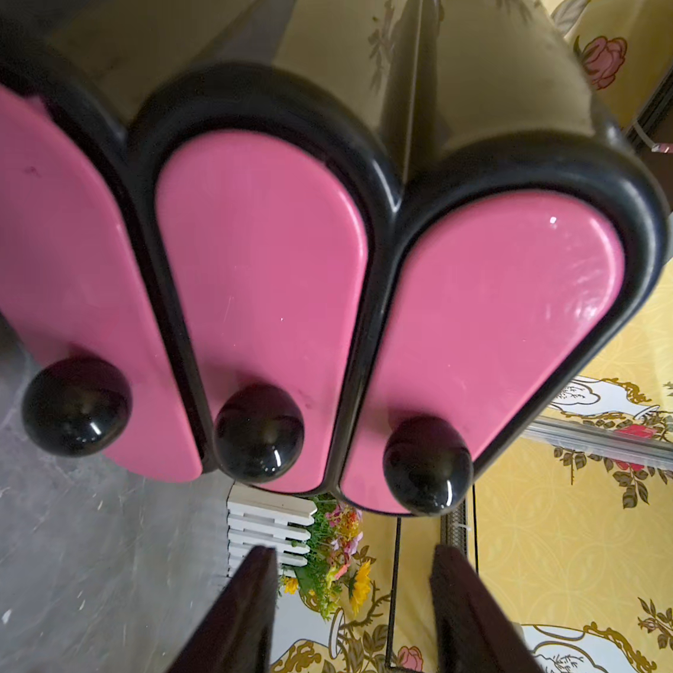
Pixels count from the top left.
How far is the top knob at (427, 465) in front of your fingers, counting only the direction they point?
About 34 millimetres.
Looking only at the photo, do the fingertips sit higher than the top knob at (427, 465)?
No.
